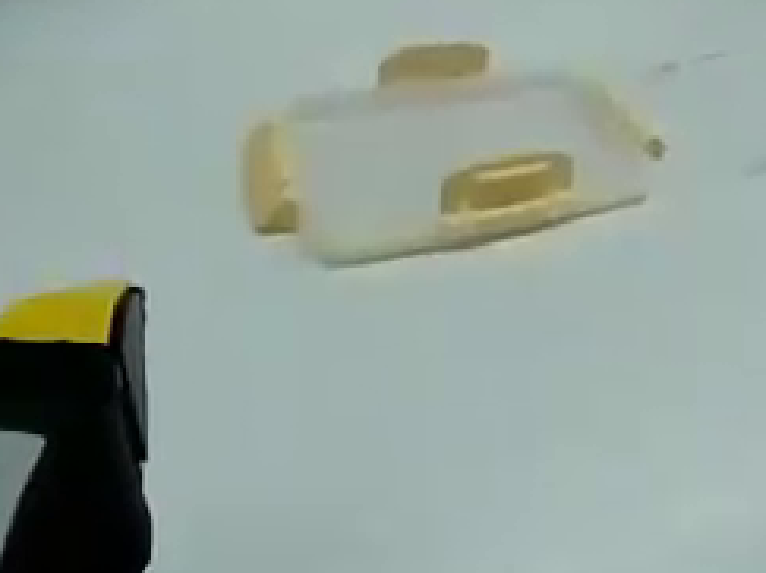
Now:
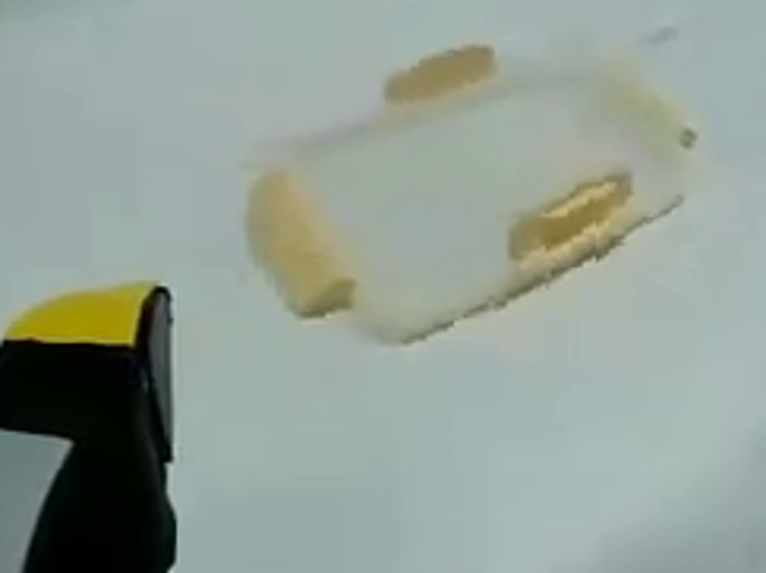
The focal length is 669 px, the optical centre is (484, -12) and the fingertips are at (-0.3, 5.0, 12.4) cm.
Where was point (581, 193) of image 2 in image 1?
[515, 165]
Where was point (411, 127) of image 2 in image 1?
[396, 108]
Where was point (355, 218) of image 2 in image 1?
[319, 164]
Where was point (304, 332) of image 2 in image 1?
[257, 246]
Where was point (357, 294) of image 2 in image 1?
[303, 220]
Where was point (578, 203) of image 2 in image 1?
[511, 172]
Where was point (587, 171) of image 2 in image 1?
[527, 150]
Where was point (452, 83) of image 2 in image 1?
[441, 74]
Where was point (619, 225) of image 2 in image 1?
[563, 208]
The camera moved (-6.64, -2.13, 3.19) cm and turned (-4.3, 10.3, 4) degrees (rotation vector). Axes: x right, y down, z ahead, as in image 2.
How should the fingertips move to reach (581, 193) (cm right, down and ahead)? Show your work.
Same point in image 1: (515, 165)
Lens distortion: small
Without the rotation = (515, 165) rotated by (4.3, -10.3, -4) degrees = (405, 115)
Disparity in x = 405 − 581 = -176 px
Pixels from centre = 405 − 484 = -79 px
Depth = (focal length × move right − pixels from centre × move ahead) / disparity = (669 × (-6.64) − (-79) × 3.19) / (-176) = (-4442.16 − (-252.01)) / (-176) = -4190.15 / (-176) = 23.8 cm
Right of the camera ≈ 3.6 cm
Down from the camera ≈ 7.6 cm
Offset = (right, down, depth) − fingertips = (3.6, 7.6, 23.8) − (-0.3, 5.0, 12.4) = (3.9, 2.6, 11.4) cm
Would closing now pinch that exact spot? no
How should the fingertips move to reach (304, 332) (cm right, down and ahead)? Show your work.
Same point in image 1: (257, 246)
Lens distortion: large, but it has little effect on this depth
Without the rotation = (257, 246) rotated by (4.3, -10.3, -4) degrees = (140, 228)
Disparity in x = 140 − 304 = -164 px
Pixels from centre = 140 − 484 = -344 px
Depth = (focal length × move right − pixels from centre × move ahead) / disparity = (669 × (-6.64) − (-344) × 3.19) / (-164) = (-4442.16 − (-1097.36)) / (-164) = -3344.8 / (-164) = 20.4 cm
Right of the camera ≈ -6.3 cm
Down from the camera ≈ 11.9 cm
Offset = (right, down, depth) − fingertips = (-6.3, 11.9, 20.4) − (-0.3, 5.0, 12.4) = (-6.0, 6.9, 8.0) cm
Would closing now pinch that exact spot? no
